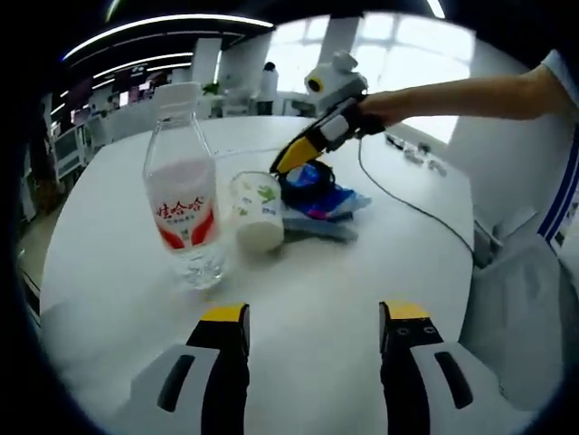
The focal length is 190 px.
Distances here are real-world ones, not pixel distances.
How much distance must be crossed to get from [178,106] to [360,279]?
0.238 metres

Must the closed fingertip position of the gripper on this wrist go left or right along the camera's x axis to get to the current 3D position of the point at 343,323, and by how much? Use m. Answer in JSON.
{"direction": "right", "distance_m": 0.037}

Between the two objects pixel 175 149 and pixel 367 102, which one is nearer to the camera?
pixel 175 149

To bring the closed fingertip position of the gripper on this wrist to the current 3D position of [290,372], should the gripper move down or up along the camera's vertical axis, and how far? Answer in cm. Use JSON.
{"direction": "down", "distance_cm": 7.3}

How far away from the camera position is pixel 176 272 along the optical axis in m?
0.169

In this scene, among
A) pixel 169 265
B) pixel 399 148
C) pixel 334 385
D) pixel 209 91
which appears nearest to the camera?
pixel 334 385

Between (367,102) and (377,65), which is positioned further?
(377,65)

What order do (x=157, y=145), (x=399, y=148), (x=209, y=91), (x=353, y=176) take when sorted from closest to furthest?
(x=157, y=145), (x=353, y=176), (x=399, y=148), (x=209, y=91)

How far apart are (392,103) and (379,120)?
0.126 ft

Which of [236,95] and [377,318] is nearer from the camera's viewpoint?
[377,318]

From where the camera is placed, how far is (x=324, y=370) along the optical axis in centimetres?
12.9

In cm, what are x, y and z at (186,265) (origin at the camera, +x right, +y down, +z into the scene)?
(-10.6, 3.7, 13.9)

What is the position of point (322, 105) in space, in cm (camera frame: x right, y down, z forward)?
(2.1, -17.8, 25.0)

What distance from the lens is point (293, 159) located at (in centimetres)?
22.2

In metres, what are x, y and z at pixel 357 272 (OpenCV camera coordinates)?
(0.060, 0.060, 0.226)

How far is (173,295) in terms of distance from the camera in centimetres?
14.8

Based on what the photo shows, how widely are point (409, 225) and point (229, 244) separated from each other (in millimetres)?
319

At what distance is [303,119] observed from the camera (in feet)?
3.686

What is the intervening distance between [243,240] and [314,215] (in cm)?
11.9

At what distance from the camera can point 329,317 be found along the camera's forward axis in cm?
17.2

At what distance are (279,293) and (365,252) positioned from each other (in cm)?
13.5

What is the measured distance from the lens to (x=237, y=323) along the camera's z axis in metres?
0.081

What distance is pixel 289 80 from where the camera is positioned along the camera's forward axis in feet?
9.412

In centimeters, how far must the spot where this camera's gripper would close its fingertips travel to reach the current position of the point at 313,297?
6.9

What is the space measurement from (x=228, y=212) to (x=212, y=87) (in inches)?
145.49

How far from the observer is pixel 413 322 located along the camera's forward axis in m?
0.079

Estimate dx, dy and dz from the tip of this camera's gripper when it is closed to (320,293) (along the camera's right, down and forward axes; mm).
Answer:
(15, 23, 69)
